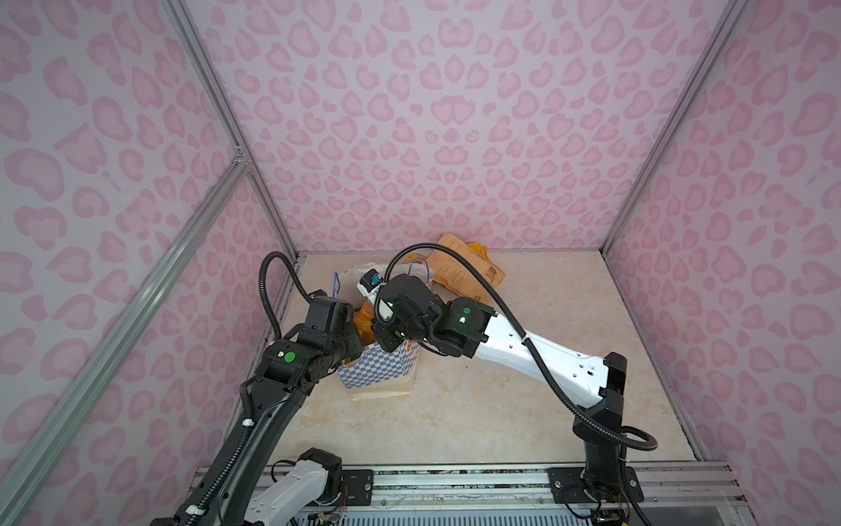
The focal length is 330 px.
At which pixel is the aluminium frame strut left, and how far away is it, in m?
(235, 172), 0.877 m
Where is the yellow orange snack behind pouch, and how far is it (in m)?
(476, 245), 1.178 m
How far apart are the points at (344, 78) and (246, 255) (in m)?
0.57
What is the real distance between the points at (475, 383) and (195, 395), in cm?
69.2
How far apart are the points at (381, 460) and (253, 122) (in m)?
0.94
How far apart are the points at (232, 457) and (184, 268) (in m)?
0.47
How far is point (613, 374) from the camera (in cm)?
46.0
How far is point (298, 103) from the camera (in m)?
0.86
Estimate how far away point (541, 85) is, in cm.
84.4
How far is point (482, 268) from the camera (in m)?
1.07
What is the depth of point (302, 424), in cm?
84.2
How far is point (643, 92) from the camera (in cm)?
85.4
